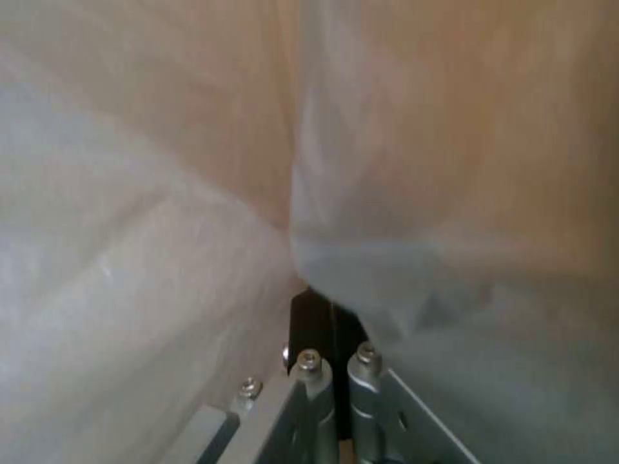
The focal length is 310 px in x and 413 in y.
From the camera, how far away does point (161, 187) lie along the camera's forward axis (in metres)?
0.140

